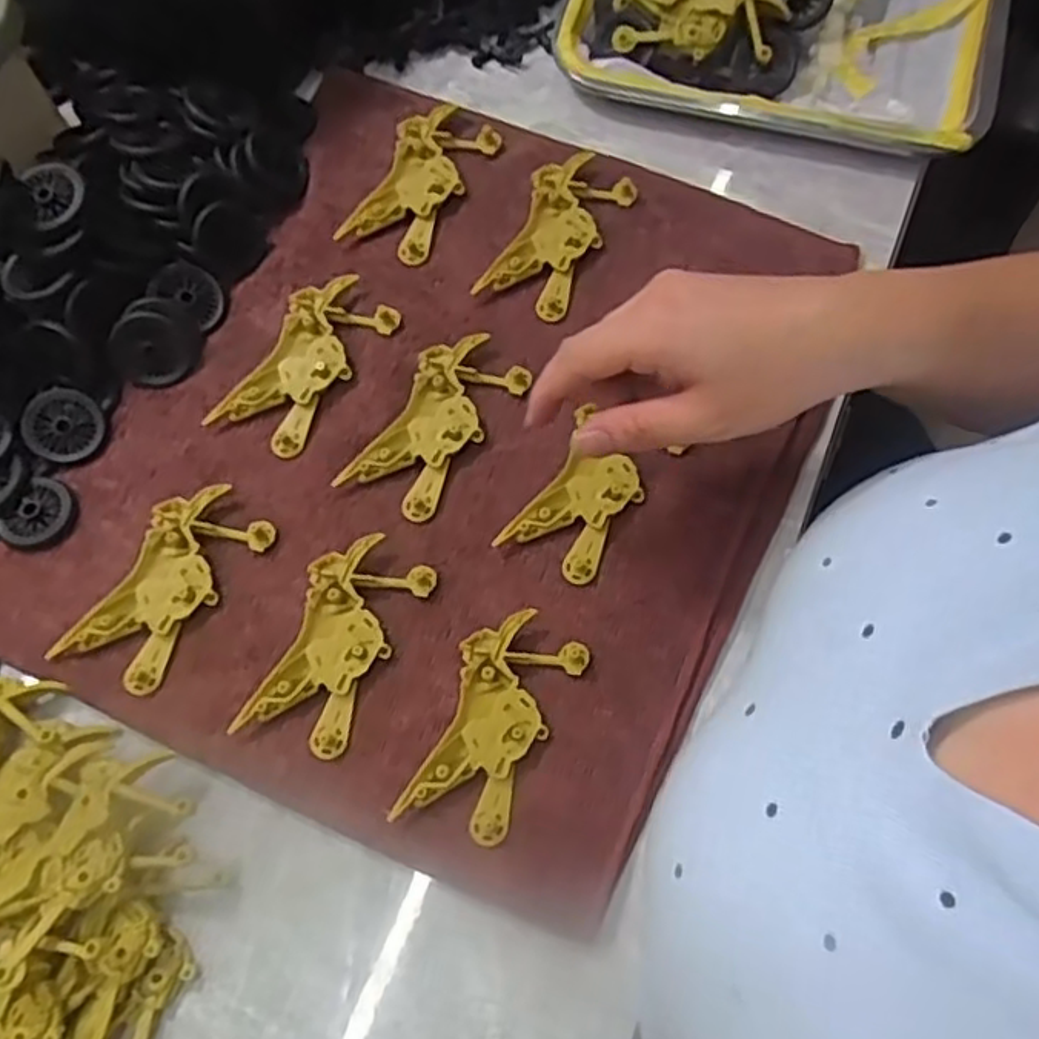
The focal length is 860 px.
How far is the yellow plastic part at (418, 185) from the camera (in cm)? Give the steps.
Edge pixels: (484, 123), (403, 263)
Real size ≈ 9.2 cm
Size in the image = √((484 − 403)² + (263 − 123)²) = 162 px
Distance from the camera = focal length × real size / size in the image = 860 × 9.2 / 162 = 48.8 cm
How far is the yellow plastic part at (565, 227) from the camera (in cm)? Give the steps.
Edge pixels: (626, 176), (546, 323)
Real size ≈ 9.3 cm
Size in the image = √((626 − 546)² + (323 − 176)²) = 167 px
Distance from the camera = focal length × real size / size in the image = 860 × 9.3 / 167 = 47.9 cm
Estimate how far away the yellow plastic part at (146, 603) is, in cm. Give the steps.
Edge pixels: (215, 485), (76, 657)
Real size ≈ 10.5 cm
Size in the image = √((215 − 76)² + (657 − 485)²) = 221 px
Distance from the camera = focal length × real size / size in the image = 860 × 10.5 / 221 = 40.9 cm
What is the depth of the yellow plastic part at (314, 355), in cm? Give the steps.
Edge pixels: (352, 274), (234, 424)
Real size ≈ 10.0 cm
Size in the image = √((352 − 234)² + (424 − 274)²) = 191 px
Distance from the camera = focal length × real size / size in the image = 860 × 10.0 / 191 = 45.0 cm
